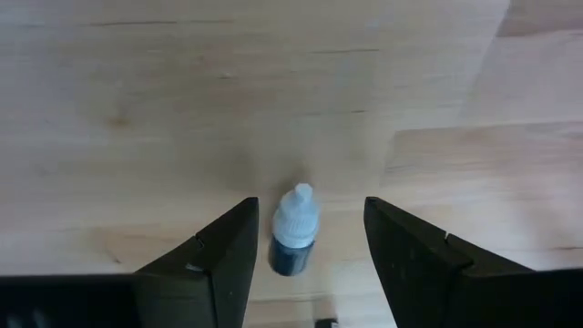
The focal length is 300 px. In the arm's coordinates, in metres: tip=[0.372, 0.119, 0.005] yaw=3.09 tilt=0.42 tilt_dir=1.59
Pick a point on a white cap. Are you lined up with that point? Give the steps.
White cap: pixel (294, 241)
Where the gripper would land: (318, 209)
Error right in the image ~ -0.008 m
Error up in the image ~ -0.011 m
Image right, in the arm's axes = (cos(yaw), sin(yaw)) = (cos(3.09), sin(3.09)) = (-0.999, 0.052)
Image up, in the arm's axes = (-sin(yaw), cos(yaw)) = (-0.052, -0.999)
Move = error right * image right + error up * image up = -0.008 * (-0.999, 0.052) + (-0.011) * (-0.052, -0.999) = (0.009, 0.011) m
Target = tip + move = (0.372, 0.119) + (0.009, 0.011) = (0.381, 0.130) m
Length of the move = sqrt(0.009**2 + 0.011**2) = 0.014 m
Lined up (within 0.02 m)? 0.014 < 0.02, so yes
